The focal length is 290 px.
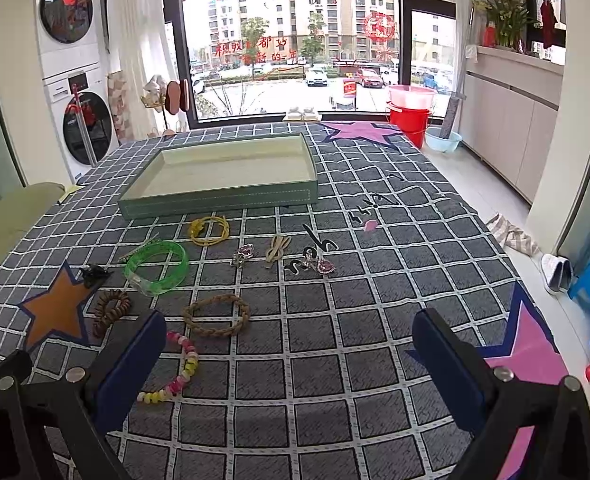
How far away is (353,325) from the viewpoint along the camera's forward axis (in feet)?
0.779

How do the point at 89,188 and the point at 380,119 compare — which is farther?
the point at 380,119

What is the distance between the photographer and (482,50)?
54.46 inches

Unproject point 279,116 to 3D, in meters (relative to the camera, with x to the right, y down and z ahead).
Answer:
(-0.116, -0.968, 2.148)

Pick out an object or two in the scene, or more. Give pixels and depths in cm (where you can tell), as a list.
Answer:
- braided tan ring (216, 315)
- pastel bead bracelet (174, 371)
- brown coil bracelet (110, 312)
- green tray (220, 200): 37.6 cm
- green bangle (156, 266)

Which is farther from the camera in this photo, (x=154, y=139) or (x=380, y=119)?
(x=380, y=119)

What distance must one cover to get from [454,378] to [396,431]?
131mm

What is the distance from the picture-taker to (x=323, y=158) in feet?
1.672

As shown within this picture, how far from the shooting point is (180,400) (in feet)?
0.610

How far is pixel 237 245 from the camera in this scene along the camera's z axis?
0.328m

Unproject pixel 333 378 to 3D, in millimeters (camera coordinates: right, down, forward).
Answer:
(30, 104, 202)

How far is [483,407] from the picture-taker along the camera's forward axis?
0.055 metres

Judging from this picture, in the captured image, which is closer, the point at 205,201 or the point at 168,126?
the point at 205,201

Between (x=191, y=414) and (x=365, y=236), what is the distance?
0.256 m

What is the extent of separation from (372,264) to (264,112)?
2186 mm

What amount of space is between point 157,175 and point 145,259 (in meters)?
0.248

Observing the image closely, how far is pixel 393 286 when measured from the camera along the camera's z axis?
0.269 metres

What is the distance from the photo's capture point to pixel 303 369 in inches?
8.21
